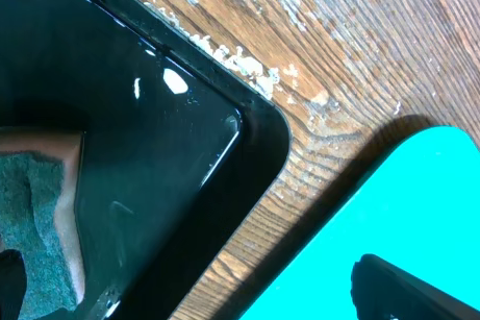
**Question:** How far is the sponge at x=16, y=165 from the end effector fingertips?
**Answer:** 9cm

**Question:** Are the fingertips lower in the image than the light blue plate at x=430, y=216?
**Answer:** yes

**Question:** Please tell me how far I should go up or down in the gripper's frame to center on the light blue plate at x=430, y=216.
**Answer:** down: 10cm

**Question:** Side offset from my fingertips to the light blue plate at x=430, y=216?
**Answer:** right: 20cm

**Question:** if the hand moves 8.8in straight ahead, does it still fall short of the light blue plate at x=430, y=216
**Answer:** no

